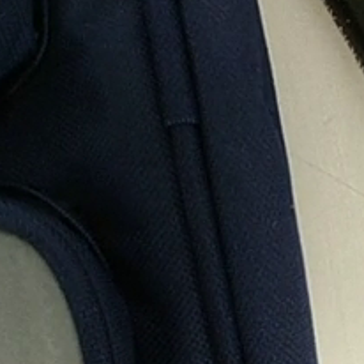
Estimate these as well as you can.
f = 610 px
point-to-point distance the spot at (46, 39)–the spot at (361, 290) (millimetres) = 104
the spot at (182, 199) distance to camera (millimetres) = 111
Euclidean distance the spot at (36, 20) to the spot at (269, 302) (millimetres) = 71
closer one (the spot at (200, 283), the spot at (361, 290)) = spot at (200, 283)
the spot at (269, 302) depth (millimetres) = 108
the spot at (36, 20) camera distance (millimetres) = 117
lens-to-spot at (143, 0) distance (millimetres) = 112
